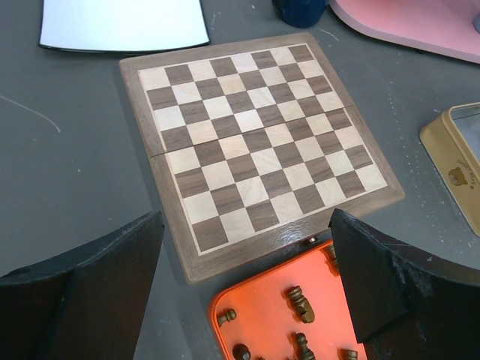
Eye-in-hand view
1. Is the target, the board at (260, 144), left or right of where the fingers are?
right
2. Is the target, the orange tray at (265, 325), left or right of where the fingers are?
right
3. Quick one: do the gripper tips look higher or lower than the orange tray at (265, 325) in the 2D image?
higher
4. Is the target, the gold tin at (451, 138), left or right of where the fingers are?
right
